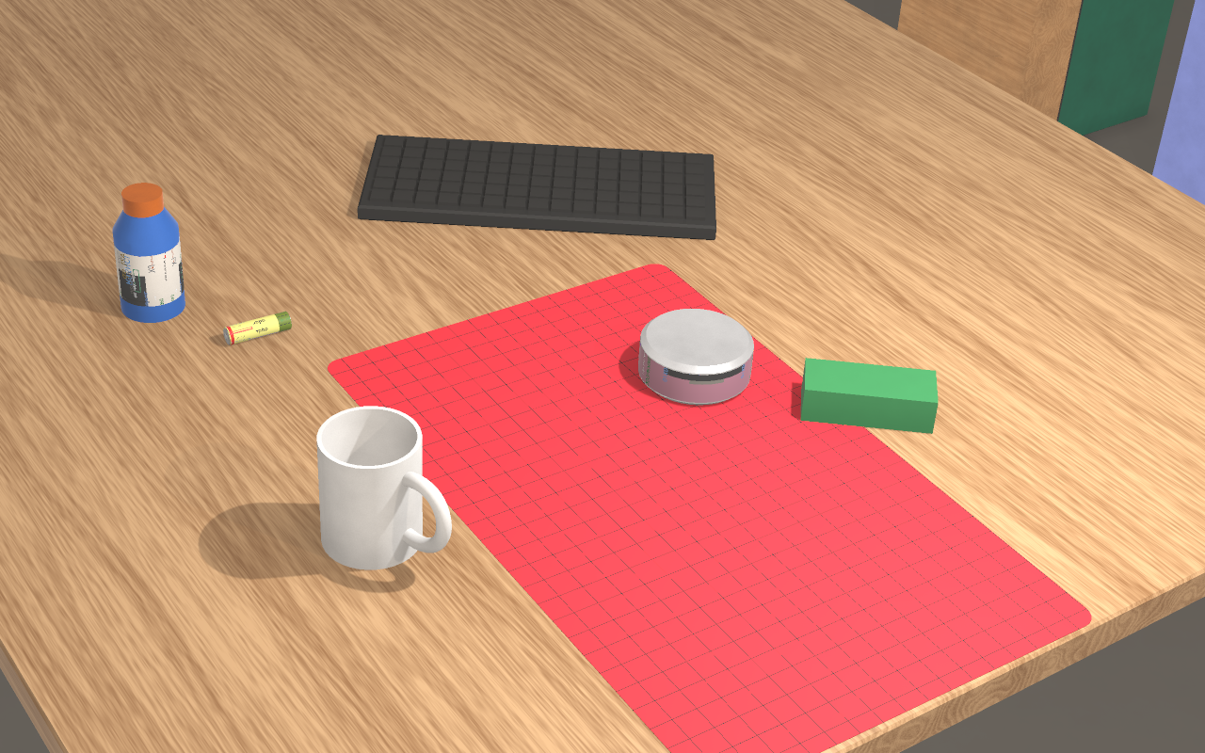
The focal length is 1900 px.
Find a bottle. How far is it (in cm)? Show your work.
Pixel: (148, 256)
Opposite edges: (140, 182), (154, 322)
Apparent size = √((154 − 140)² + (322 − 182)²) = 141 px
Physical size ≈ 10.8 cm
Depth = focal length × physical size / apparent size = 1900 × 10.8 / 141 = 145.5 cm
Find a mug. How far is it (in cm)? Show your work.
Pixel: (377, 497)
Opposite edges: (378, 407), (388, 567)
Apparent size = √((388 − 378)² + (567 − 407)²) = 160 px
Physical size ≈ 10.4 cm
Depth = focal length × physical size / apparent size = 1900 × 10.4 / 160 = 123.5 cm
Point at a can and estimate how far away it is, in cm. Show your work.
Pixel: (696, 356)
Opposite edges: (639, 356), (752, 356)
Apparent size = 752 − 639 = 113 px
Physical size ≈ 8.3 cm
Depth = focal length × physical size / apparent size = 1900 × 8.3 / 113 = 139.6 cm
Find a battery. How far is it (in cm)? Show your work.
Pixel: (257, 328)
Opposite edges: (224, 336), (290, 319)
Apparent size = √((290 − 224)² + (336 − 319)²) = 68 px
Physical size ≈ 5.2 cm
Depth = focal length × physical size / apparent size = 1900 × 5.2 / 68 = 145.3 cm
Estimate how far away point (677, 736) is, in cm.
112.9
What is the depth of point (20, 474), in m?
1.300
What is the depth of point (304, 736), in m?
1.114
